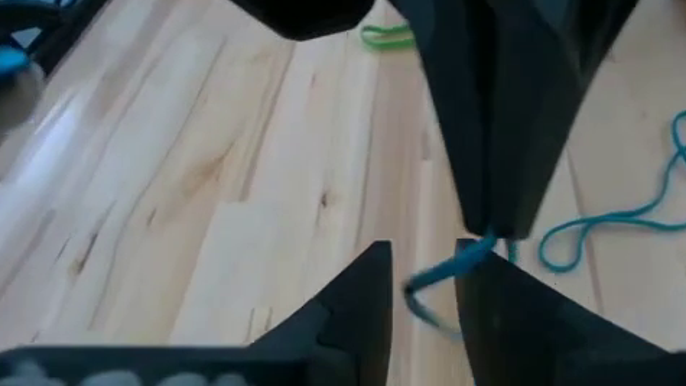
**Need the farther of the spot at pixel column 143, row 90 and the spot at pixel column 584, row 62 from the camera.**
The spot at pixel column 143, row 90

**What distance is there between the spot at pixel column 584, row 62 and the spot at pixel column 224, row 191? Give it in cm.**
26.3 centimetres

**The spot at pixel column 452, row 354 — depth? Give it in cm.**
21.8 centimetres

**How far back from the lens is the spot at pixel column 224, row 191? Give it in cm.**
31.8 centimetres

